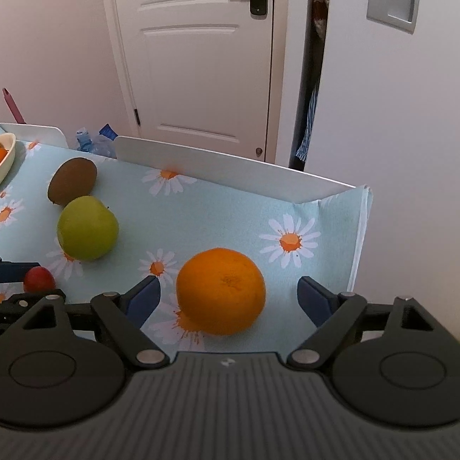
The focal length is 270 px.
Query: Planning a pinch grasp: is the orange near (220, 286) narrower than the 4 cm finger gap? True or false?
Result: False.
Query: camera to the smooth green fruit near (88, 229) distance pls
Answer in centimetres. Round it. Answer in a sentence.
Result: Measured from the camera, the smooth green fruit near (88, 229) is 19 cm away.
Query: Now find how far the orange near (220, 286) is from the smooth green fruit near (88, 229). Answer in centimetres. Round it. Answer in a sentence.
Result: The Euclidean distance from the smooth green fruit near (88, 229) to the orange near (220, 286) measures 11 cm.
